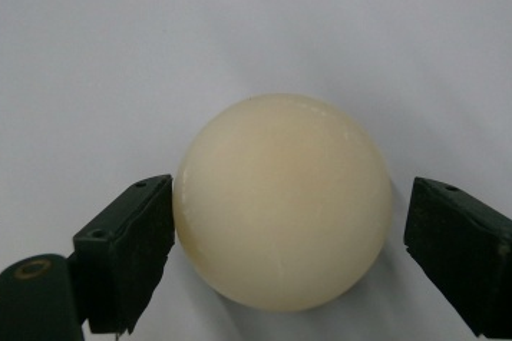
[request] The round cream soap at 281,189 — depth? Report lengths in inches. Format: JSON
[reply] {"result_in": 3.6}
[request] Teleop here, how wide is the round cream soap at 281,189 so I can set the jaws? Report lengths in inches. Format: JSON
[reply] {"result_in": 2.5}
